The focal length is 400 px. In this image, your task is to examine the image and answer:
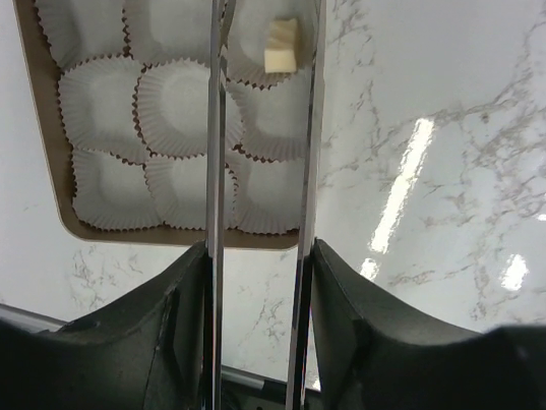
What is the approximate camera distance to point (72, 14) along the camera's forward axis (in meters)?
0.26

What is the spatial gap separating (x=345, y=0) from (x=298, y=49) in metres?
0.05

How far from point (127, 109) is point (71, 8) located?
0.237 feet

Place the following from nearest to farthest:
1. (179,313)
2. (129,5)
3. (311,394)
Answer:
(179,313)
(129,5)
(311,394)

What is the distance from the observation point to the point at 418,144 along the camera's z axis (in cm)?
30.2

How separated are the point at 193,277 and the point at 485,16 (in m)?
0.27

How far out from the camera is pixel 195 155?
28.7 cm

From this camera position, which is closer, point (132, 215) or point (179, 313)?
point (179, 313)

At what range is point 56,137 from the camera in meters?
0.28

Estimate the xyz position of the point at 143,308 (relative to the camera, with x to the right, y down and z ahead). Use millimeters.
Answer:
(-27, 22, 83)

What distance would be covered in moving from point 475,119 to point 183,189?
0.22m

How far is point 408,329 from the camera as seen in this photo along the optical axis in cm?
7.0

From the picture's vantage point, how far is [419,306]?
1.173 ft

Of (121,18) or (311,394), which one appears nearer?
(121,18)

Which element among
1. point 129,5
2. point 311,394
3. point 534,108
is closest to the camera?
point 129,5

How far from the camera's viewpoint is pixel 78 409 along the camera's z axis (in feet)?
0.16

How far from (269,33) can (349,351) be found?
0.751 feet

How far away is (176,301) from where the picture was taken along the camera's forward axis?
3.53 inches

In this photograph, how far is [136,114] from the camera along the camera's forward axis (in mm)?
277

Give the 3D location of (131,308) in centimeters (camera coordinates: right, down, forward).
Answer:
(-3.0, 2.2, 8.3)

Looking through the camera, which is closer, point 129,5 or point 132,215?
point 129,5

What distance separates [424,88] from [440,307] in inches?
7.57

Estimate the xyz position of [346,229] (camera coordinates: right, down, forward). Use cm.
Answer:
(6.1, 2.0, 33.5)
